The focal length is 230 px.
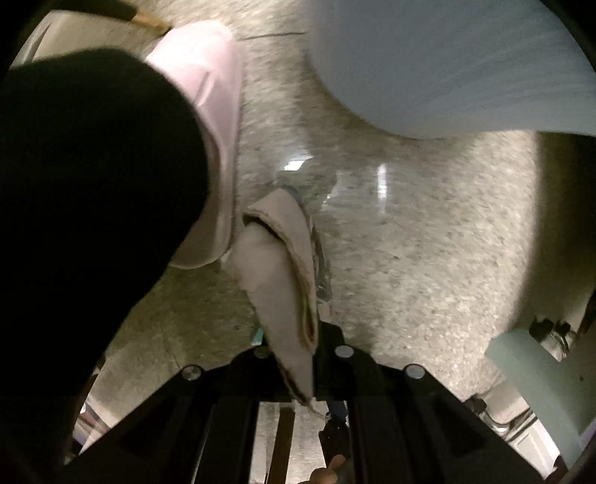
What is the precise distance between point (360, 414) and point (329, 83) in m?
0.182

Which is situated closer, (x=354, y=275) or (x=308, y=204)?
(x=308, y=204)

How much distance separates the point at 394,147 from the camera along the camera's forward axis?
0.636ft

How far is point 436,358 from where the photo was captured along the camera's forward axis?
0.915 feet

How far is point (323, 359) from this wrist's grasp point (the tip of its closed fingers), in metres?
0.053

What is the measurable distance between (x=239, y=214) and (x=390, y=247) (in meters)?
0.156

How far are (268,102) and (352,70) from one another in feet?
0.365

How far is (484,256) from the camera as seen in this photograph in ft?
0.751

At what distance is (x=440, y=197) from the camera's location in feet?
0.685

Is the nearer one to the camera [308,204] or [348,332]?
[308,204]

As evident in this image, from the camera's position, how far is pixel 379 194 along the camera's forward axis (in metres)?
0.209

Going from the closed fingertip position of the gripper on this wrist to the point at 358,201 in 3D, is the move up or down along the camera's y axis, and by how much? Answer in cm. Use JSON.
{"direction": "up", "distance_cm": 7.9}

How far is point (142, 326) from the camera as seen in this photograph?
0.896 ft

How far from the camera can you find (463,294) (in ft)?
0.805

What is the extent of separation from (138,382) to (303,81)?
22.54 inches

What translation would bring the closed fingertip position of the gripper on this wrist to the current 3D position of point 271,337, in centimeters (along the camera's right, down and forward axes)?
(-0.8, -0.8, -6.5)

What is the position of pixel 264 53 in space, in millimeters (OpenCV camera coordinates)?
(-35, -193, 164)

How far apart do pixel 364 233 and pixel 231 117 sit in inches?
6.75

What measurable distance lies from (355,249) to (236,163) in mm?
143

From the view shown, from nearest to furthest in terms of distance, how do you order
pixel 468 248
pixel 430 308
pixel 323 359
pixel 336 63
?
pixel 323 359 → pixel 336 63 → pixel 468 248 → pixel 430 308

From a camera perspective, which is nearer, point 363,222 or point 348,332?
point 363,222

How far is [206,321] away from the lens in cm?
25.5

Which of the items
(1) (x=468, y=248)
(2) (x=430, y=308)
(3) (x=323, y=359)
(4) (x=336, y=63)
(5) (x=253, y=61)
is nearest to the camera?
(3) (x=323, y=359)

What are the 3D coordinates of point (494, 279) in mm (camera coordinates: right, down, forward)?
(281, 44, 240)

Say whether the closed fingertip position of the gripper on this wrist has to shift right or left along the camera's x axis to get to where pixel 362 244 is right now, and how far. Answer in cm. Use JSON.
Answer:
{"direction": "right", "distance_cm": 6.3}

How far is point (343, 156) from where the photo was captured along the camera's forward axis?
0.652 feet

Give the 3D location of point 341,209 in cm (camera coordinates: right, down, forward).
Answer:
(3.9, -3.7, 21.4)
